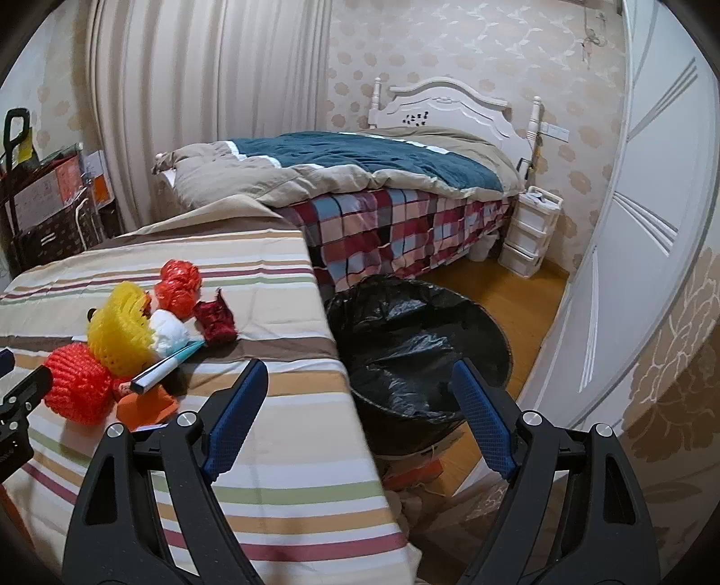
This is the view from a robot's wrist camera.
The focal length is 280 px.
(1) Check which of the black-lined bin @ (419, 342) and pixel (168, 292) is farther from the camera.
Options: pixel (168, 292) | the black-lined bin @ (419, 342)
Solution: the black-lined bin @ (419, 342)
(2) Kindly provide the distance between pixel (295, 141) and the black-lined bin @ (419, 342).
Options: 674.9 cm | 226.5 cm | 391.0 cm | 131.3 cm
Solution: 131.3 cm
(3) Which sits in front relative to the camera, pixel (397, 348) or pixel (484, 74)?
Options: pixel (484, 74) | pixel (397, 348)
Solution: pixel (397, 348)
